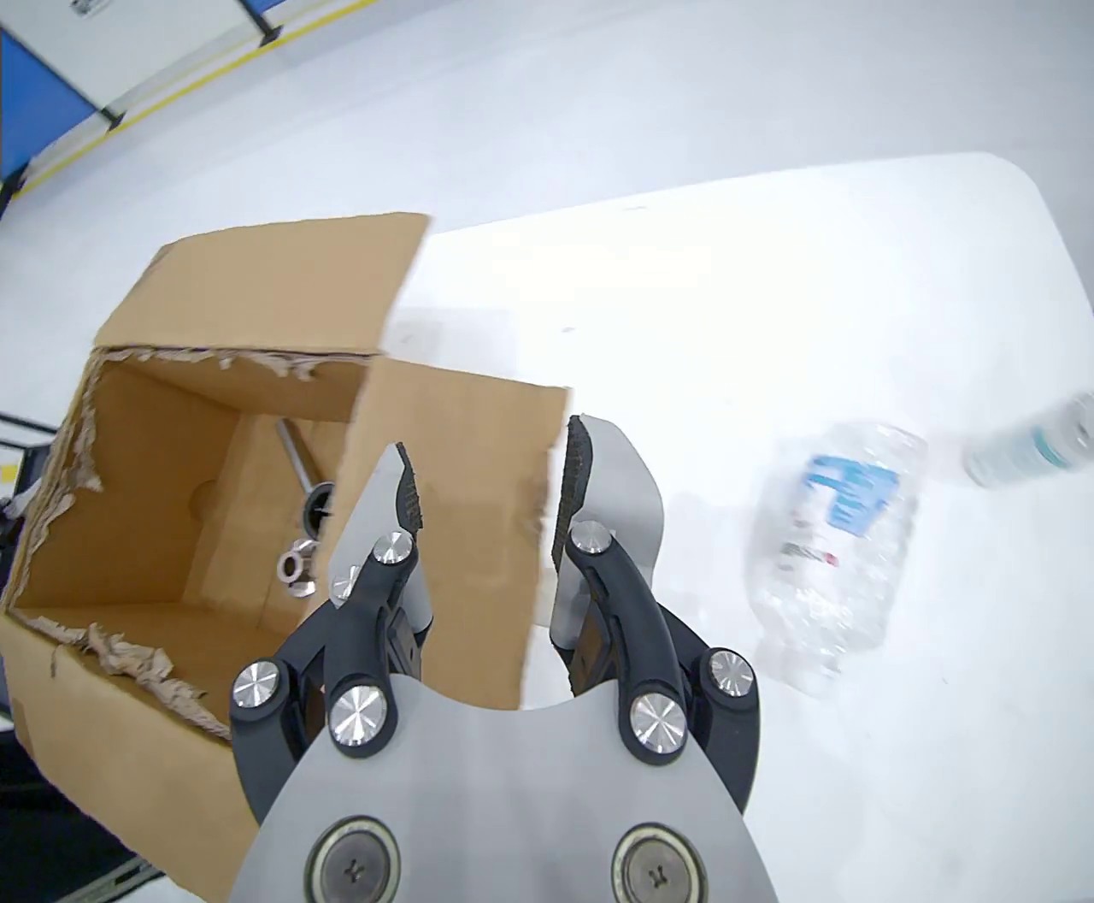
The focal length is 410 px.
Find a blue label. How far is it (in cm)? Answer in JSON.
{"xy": [864, 487], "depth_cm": 25.4}
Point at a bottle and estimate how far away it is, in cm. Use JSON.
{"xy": [830, 572], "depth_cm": 25.2}
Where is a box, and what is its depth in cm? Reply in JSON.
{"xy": [142, 591], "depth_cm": 38.6}
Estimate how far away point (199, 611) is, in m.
0.41
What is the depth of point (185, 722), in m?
0.23
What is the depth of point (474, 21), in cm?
163.8
